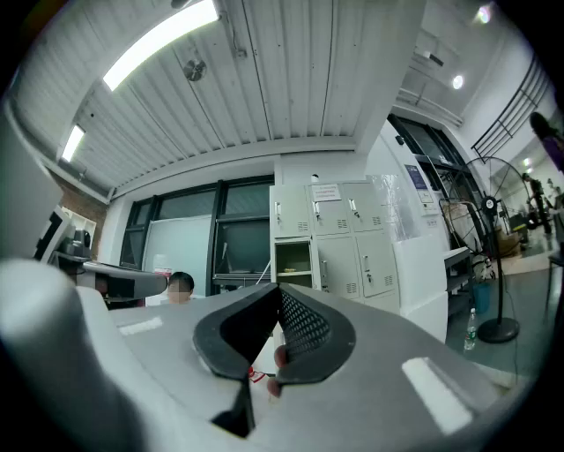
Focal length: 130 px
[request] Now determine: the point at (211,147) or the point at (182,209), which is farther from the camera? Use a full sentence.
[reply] From the camera's viewpoint, the farther of the point at (211,147) and the point at (182,209) is the point at (182,209).
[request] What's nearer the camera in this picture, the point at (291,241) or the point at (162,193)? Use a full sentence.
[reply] Between the point at (291,241) and the point at (162,193), the one closer to the camera is the point at (291,241).
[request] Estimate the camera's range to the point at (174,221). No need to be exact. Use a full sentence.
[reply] In this image, the depth of the point at (174,221) is roughly 2.0 meters.
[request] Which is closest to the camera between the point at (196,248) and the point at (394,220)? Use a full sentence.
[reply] Between the point at (394,220) and the point at (196,248), the nearer to the camera turns out to be the point at (394,220).
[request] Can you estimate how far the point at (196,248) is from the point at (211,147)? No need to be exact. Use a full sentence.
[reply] The Euclidean distance from the point at (211,147) to the point at (196,248) measures 1.5 meters.
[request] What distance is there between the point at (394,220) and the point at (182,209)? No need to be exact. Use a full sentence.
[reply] The Euclidean distance from the point at (394,220) to the point at (182,209) measures 3.0 meters.
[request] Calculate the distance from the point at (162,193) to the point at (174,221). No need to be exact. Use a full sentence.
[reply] The straight-line distance between the point at (162,193) and the point at (174,221) is 0.8 meters.
